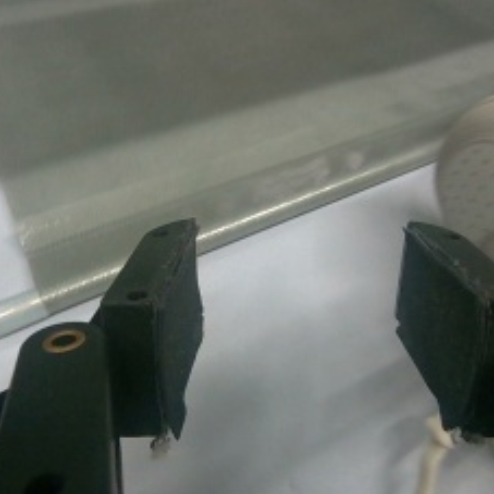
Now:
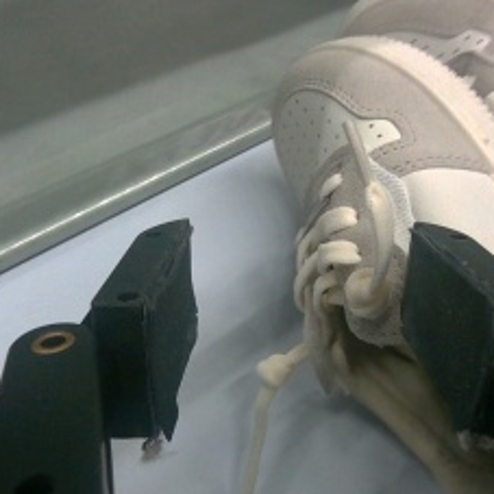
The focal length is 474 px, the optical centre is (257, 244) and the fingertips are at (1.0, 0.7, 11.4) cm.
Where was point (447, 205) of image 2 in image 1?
out of view
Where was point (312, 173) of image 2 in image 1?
[489, 227]
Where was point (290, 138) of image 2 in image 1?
[461, 186]
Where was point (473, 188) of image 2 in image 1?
out of view
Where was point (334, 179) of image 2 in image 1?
out of view
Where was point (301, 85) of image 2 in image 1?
[482, 136]
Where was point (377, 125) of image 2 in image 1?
out of view
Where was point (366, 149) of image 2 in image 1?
out of view
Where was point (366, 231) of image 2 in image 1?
out of view
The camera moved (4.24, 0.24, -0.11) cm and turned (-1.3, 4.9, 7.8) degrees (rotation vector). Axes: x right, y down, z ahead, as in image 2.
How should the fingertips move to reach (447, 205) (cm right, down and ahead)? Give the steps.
Match in image 1: out of view, so can't triangulate
Depth by eye ≈ 11.7 cm
Right of the camera = (x − centre x) × depth / focal length = (447 − 257) × 11.7 / 474 = 4.7 cm
Down from the camera = (y − centre y) × depth / focal length = (205 − 244) × 11.7 / 474 = -1.0 cm
Offset = (right, down, depth) − fingertips = (4.7, -1.0, 11.7) − (1.0, 0.7, 11.4) = (3.7, -1.7, 0.3) cm
Between the fingers? maybe
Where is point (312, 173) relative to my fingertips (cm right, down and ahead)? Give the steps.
Match in image 1: (489, 227)
Lens distortion: small
Corrected for the turn = (489, 227) rotated by (1.3, -4.9, -7.8) degrees = (436, 189)
Disparity in x = 436 − 312 = 124 px
Pixels from centre = 436 − 257 = 179 px
Depth = (focal length × move right − pixels from centre × move ahead) / disparity = (474 × 4.24 − 179 × (-0.11)) / 124 = (2009.76 − (-19.69)) / 124 = 2029.45 / 124 = 16.4 cm
Right of the camera = (x − centre x) × depth / focal length = (312 − 257) × 16.4 / 474 = 1.9 cm
Down from the camera = (y − centre y) × depth / focal length = (173 − 244) × 16.4 / 474 = -2.5 cm
Offset = (right, down, depth) − fingertips = (1.9, -2.5, 16.4) − (1.0, 0.7, 11.4) = (0.9, -3.2, 5.0) cm
Between the fingers? no
